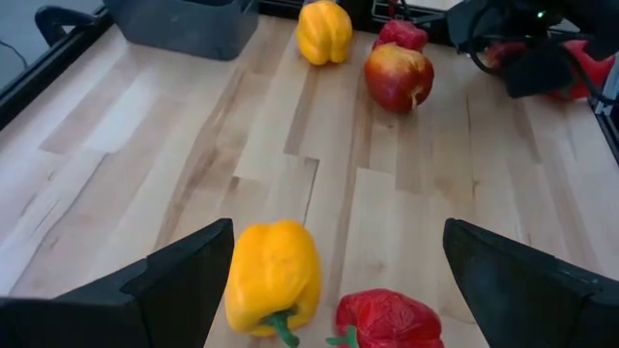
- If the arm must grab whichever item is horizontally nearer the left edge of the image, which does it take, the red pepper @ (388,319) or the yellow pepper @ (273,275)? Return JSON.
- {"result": "the yellow pepper"}
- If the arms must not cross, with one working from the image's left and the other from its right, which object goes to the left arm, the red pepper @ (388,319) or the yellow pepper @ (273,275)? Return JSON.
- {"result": "the yellow pepper"}
